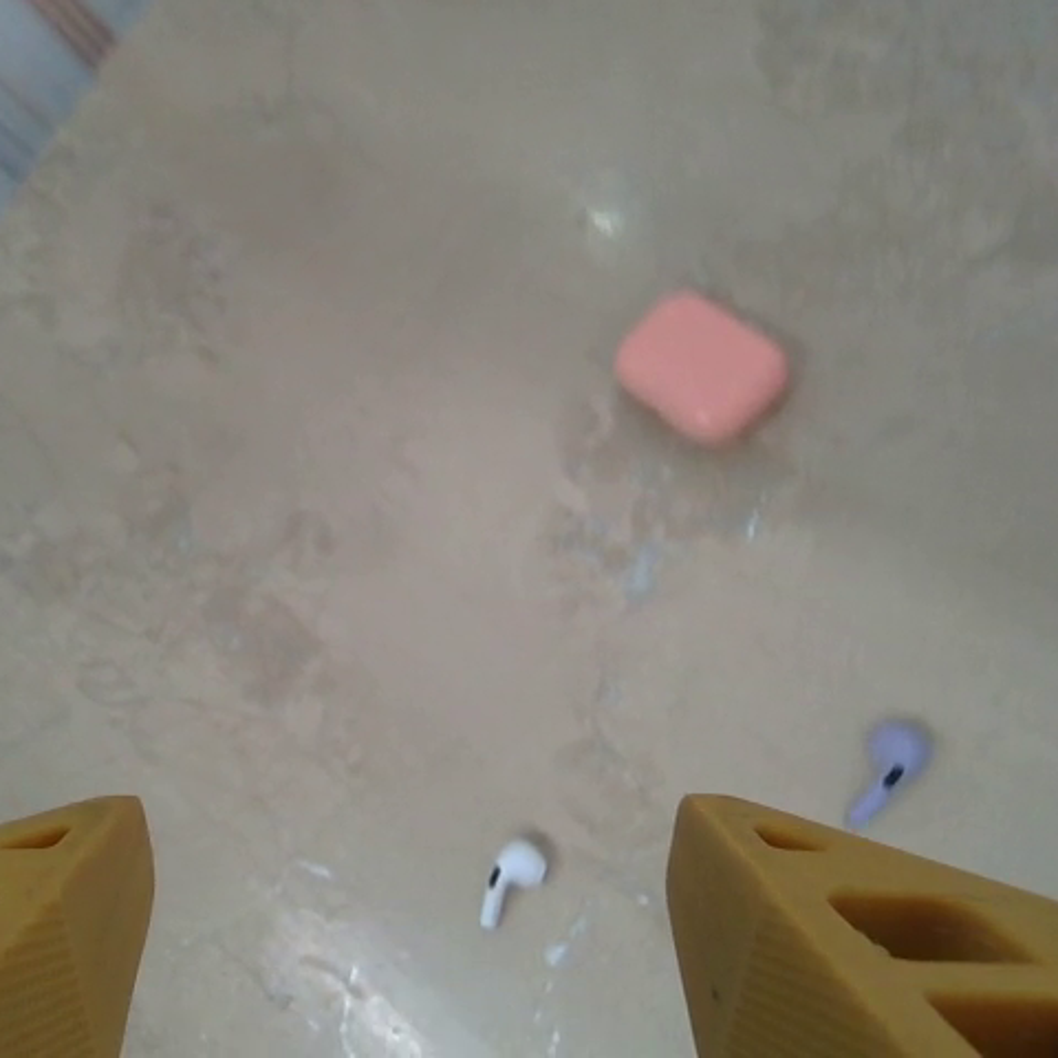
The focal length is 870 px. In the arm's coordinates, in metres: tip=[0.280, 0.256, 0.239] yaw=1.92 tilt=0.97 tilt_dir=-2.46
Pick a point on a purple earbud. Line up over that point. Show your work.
Purple earbud: at (891, 768)
Going straight down, the gripper lands at: (718, 902)
Offset right in the image ≈ 0.057 m
Offset up in the image ≈ 0.036 m
Image right, in the arm's axes = (cos(yaw), sin(yaw)) = (cos(1.92), sin(1.92)) = (-0.342, 0.940)
Image up, in the arm's axes = (-sin(yaw), cos(yaw)) = (-0.940, -0.342)
Move = offset right × image right + offset up × image up = 0.057 × (-0.342, 0.940) + 0.036 × (-0.940, -0.342) = (-0.053, 0.041) m
New position = tip + move = (0.280, 0.256) + (-0.053, 0.041) = (0.227, 0.297) m
Length of the move = √((-0.053)² + 0.041²) = 0.067 m
Lined up before the move (within 0.02 m)? 0.067 ≥ 0.02, so no
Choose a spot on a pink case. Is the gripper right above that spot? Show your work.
Pink case: at (702, 366)
Going straight down, the gripper lands at: (718, 902)
Offset right in the image ≈ 0.025 m
Offset up in the image ≈ 0.179 m
Image right, in the arm's axes = (cos(yaw), sin(yaw)) = (cos(1.92), sin(1.92)) = (-0.342, 0.940)
Image up, in the arm's axes = (-sin(yaw), cos(yaw)) = (-0.940, -0.342)
Move = offset right × image right + offset up × image up = 0.025 × (-0.342, 0.940) + 0.179 × (-0.940, -0.342) = (-0.177, -0.038) m
New position = tip + move = (0.280, 0.256) + (-0.177, -0.038) = (0.103, 0.218) m
Length of the move = √((-0.177)² + (-0.038)²) = 0.181 m
Lined up (within 0.02 m)? 0.181 ≥ 0.02, so no
